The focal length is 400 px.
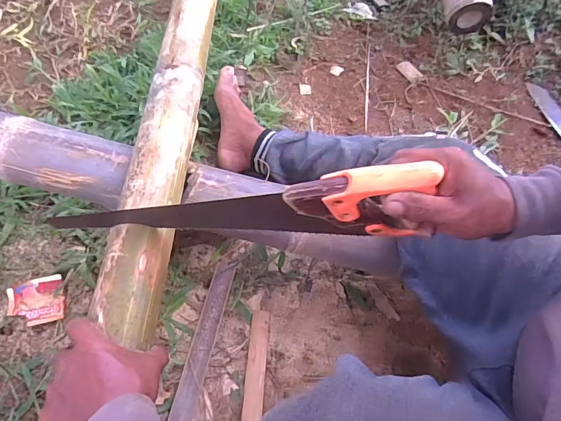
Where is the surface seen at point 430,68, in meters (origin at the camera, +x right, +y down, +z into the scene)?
(0.373, -0.353, 0.993)

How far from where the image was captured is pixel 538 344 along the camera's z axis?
0.329 m

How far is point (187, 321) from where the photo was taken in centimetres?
66.0

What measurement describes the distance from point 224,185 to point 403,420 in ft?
1.324

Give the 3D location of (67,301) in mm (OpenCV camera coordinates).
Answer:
(-361, 153, 658)

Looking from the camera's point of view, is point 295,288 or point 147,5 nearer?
point 295,288

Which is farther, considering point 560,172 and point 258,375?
point 258,375

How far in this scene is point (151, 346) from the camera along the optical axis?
1.419ft

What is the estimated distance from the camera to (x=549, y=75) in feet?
3.224

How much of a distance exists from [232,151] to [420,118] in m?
0.438

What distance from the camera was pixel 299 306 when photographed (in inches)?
26.65

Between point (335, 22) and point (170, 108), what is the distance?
2.217 feet

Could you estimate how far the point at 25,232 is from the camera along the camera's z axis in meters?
0.708

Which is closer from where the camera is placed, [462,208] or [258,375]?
[462,208]

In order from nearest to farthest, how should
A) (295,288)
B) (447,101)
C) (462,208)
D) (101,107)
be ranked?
(462,208) → (295,288) → (101,107) → (447,101)

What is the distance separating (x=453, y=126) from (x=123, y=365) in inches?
31.60

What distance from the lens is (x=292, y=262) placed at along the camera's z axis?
71.4 cm

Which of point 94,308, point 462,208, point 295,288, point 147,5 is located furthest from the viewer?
point 147,5

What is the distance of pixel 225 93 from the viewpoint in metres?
0.784

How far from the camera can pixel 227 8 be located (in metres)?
1.010

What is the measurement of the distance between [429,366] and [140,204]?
508 mm

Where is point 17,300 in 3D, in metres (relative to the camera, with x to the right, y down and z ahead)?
(-0.439, 0.150, 0.646)

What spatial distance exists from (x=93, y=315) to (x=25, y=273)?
340mm
